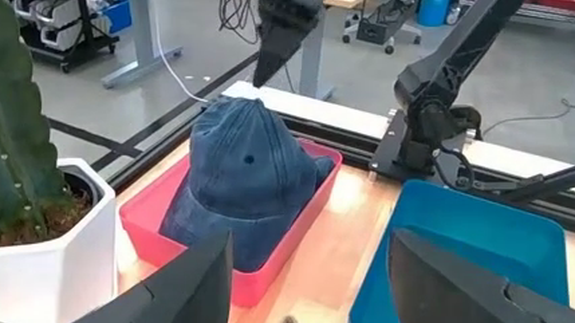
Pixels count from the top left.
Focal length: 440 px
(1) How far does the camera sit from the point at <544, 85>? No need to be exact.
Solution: about 335 centimetres
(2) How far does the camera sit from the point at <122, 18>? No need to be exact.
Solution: about 341 centimetres
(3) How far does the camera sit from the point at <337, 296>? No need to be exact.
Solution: about 49 centimetres
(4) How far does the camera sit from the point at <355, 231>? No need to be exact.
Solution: about 59 centimetres
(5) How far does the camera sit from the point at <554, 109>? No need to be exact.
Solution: about 302 centimetres
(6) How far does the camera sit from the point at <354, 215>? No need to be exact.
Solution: about 61 centimetres
